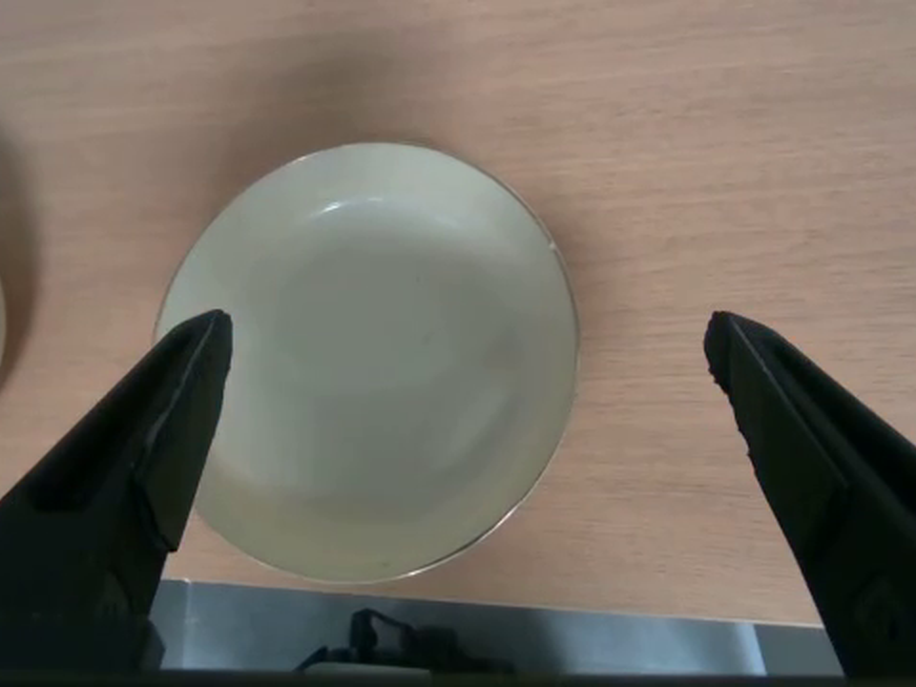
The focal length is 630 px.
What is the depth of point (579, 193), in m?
0.232
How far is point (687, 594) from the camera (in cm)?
18.8
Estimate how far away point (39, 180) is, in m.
0.289
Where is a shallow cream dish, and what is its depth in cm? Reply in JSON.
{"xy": [373, 361], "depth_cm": 22.9}
